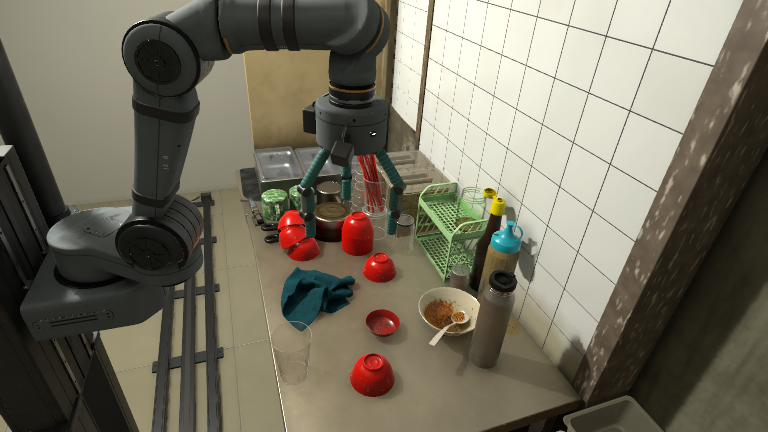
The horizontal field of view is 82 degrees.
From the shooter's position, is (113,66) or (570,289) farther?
(113,66)

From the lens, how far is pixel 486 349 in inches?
41.04

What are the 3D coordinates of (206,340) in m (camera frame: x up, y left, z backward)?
(-0.581, 0.829, -2.058)

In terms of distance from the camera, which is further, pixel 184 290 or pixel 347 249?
pixel 184 290

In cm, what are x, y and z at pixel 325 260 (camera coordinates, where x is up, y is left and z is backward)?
(-14.1, 18.6, -140.1)

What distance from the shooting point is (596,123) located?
882 millimetres

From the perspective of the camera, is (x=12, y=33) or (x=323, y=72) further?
(x=12, y=33)

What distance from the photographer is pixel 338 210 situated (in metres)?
1.519

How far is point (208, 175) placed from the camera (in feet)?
10.586

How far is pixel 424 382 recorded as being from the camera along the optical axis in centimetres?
103.8

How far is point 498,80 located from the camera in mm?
1173

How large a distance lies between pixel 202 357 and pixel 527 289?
1537mm

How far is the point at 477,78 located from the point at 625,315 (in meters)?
0.742

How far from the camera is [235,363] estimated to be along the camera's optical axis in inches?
79.12

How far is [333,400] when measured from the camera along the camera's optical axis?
98.5 cm

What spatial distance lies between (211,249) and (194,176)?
0.819 m

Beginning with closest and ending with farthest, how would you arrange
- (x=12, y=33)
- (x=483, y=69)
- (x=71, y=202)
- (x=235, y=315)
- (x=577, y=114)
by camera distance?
(x=577, y=114), (x=483, y=69), (x=235, y=315), (x=12, y=33), (x=71, y=202)

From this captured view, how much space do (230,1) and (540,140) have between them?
0.769m

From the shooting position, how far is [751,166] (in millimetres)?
729

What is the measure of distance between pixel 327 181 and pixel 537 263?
0.900m

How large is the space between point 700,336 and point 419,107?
3.702ft

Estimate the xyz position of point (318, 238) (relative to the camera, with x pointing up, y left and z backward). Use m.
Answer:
(-0.076, 0.222, -1.492)

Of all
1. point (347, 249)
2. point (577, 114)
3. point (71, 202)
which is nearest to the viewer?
point (577, 114)
